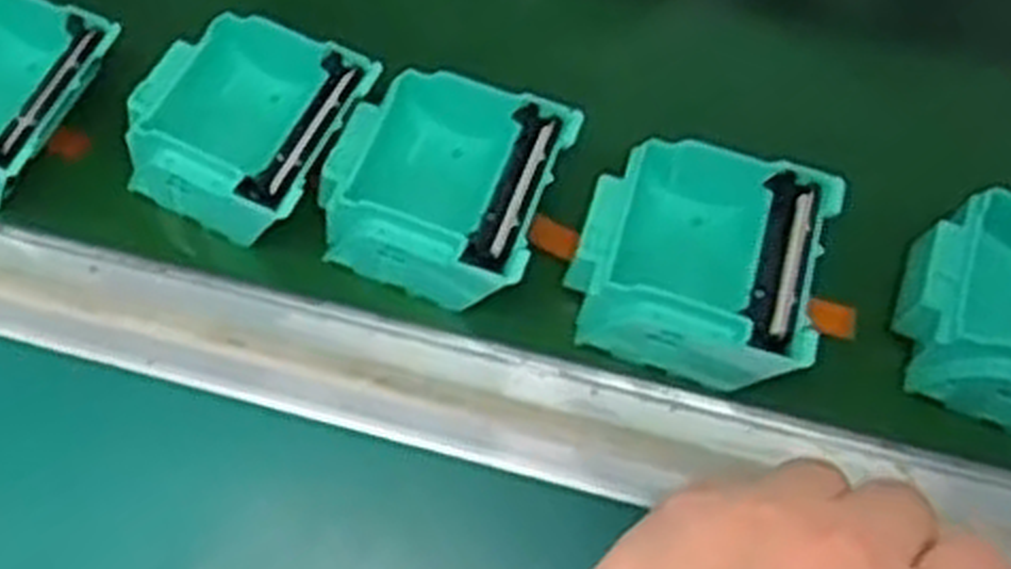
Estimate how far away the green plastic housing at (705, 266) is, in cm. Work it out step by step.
Endpoints: (564, 274), (820, 335)
True size ~ 9.1 cm
Apparent size = sqrt((820 - 564)**2 + (335 - 274)**2) = 263 px
Focal length ~ 1240 px
Distance = focal length * true size / apparent size = 1240 * 9.1 / 263 = 42.9 cm
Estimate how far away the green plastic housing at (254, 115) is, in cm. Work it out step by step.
Endpoints: (292, 30), (173, 214)
True size ~ 8.2 cm
Apparent size = sqrt((292 - 173)**2 + (214 - 30)**2) = 219 px
Distance = focal length * true size / apparent size = 1240 * 8.2 / 219 = 46.4 cm
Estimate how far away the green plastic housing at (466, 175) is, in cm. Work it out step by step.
Endpoints: (476, 81), (397, 289)
True size ~ 8.1 cm
Apparent size = sqrt((476 - 397)**2 + (289 - 81)**2) = 222 px
Distance = focal length * true size / apparent size = 1240 * 8.1 / 222 = 45.2 cm
